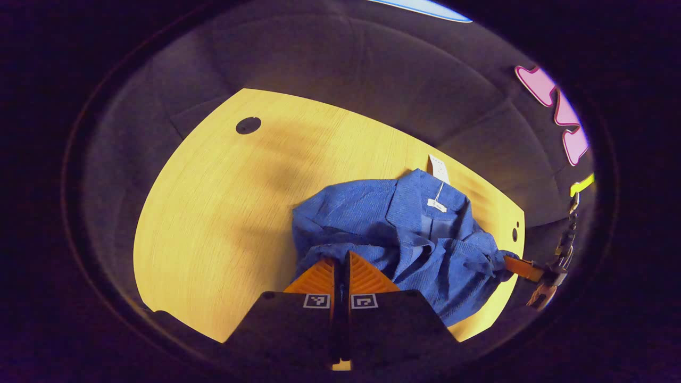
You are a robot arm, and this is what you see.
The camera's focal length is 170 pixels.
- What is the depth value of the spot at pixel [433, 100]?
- 22.4cm or so.
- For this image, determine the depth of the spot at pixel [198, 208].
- The spot at pixel [198, 208] sits about 23.8cm away.
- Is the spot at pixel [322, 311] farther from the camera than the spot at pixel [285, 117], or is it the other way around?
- The farther one is the spot at pixel [285, 117].
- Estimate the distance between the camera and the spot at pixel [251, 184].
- Roughly 27.5cm.
